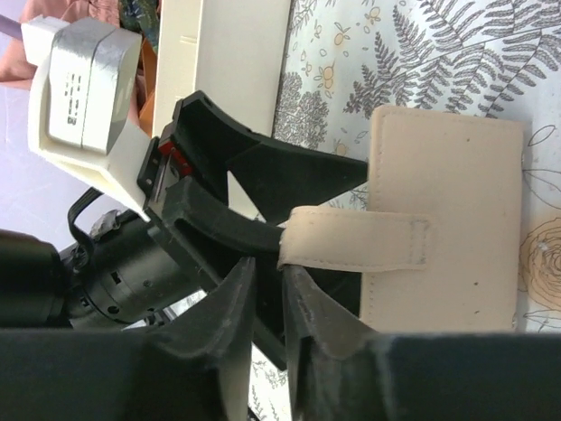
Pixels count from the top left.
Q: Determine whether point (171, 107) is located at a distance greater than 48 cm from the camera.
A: No.
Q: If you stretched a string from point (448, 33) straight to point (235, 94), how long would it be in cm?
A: 16.7
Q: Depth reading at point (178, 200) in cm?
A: 13.4
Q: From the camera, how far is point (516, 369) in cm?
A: 3.2
